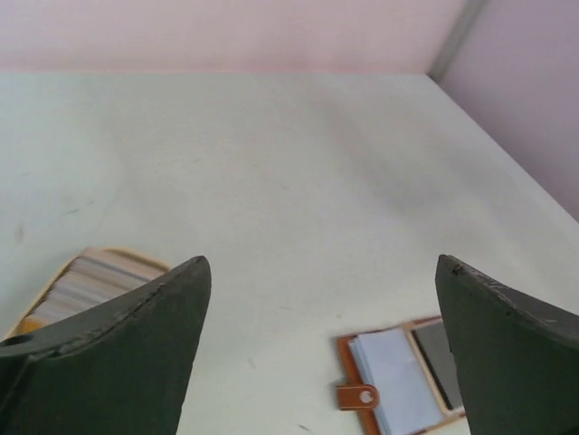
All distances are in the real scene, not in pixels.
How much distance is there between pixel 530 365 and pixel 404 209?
48.6 centimetres

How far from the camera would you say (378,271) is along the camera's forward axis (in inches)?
18.16

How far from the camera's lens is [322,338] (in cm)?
38.7

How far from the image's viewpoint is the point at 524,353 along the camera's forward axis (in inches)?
3.10

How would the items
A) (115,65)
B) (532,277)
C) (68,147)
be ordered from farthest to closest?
(115,65)
(532,277)
(68,147)

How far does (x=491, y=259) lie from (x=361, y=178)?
219mm

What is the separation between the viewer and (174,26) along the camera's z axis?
1.870 feet

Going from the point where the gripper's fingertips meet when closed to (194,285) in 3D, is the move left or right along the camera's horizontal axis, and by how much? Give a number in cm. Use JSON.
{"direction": "left", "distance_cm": 4.5}

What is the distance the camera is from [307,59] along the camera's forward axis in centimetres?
71.1

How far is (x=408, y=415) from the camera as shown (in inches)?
13.58

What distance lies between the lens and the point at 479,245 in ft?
1.76

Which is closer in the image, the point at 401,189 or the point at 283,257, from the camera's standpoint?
the point at 283,257

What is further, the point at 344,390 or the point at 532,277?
the point at 532,277

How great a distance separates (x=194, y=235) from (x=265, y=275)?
88 millimetres

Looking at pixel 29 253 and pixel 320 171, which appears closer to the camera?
pixel 29 253

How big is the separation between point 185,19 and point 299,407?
1.729ft

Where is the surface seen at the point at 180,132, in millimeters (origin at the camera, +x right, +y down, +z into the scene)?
(-144, -113, 535)

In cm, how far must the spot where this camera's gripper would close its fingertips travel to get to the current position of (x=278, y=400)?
23.8

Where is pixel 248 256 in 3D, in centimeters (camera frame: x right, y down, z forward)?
(-4.4, 4.2, 43.2)

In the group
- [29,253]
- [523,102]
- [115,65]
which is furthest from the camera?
[523,102]

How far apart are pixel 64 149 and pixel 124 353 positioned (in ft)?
1.47

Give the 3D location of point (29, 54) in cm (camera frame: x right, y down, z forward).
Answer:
(-32.8, -20.6, 52.4)

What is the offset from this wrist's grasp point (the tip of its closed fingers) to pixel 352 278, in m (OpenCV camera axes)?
(0.060, 0.052, 0.295)

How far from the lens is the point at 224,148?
0.54 meters

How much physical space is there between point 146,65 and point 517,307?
0.62 meters

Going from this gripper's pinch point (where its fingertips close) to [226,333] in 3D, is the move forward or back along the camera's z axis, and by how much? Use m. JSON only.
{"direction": "forward", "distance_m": 0.220}

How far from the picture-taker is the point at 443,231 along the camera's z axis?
0.54m
